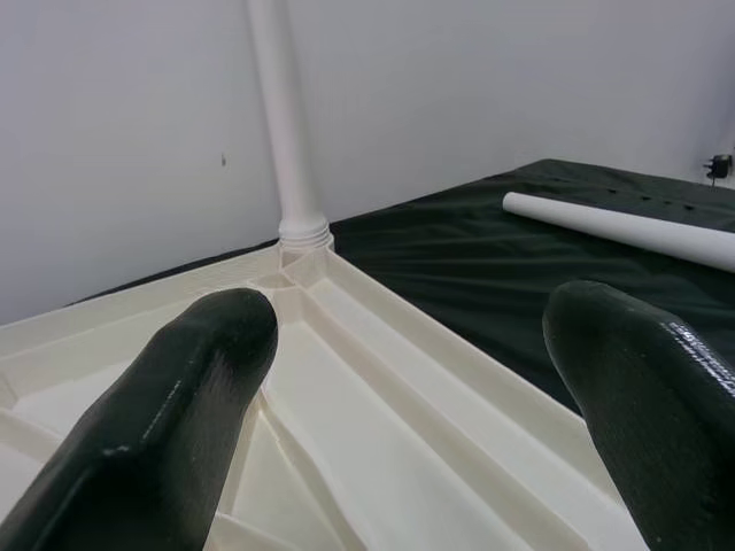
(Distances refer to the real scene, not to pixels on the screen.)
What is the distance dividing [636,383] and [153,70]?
45.2 cm

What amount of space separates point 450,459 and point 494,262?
254 mm

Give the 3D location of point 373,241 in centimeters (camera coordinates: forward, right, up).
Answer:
(51.8, 0.3, 3.5)

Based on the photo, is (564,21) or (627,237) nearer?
(627,237)

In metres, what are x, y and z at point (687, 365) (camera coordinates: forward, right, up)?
(0.065, 0.044, -0.013)

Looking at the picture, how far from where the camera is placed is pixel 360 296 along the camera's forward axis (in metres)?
0.37

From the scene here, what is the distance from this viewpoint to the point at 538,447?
224 millimetres

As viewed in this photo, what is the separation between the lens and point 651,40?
2.709 ft

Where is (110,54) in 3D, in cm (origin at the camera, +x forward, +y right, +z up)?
(38.7, -21.8, 18.3)

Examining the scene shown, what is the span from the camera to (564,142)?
2.622 ft

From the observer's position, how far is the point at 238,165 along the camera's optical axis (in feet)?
1.54

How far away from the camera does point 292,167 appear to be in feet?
1.61

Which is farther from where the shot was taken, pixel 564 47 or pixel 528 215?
pixel 564 47

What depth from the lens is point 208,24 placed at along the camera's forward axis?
1.362ft

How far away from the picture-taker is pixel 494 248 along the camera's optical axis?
48.0 cm

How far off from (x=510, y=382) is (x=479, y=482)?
0.193ft

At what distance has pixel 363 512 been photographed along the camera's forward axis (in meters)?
0.21

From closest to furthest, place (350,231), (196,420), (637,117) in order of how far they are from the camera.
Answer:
(196,420), (350,231), (637,117)

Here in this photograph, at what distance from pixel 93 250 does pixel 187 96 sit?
0.16 m

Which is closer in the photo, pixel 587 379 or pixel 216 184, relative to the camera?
pixel 587 379

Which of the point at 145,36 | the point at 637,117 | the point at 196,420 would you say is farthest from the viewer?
the point at 637,117

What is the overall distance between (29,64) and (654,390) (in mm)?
461

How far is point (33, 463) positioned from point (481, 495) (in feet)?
0.78
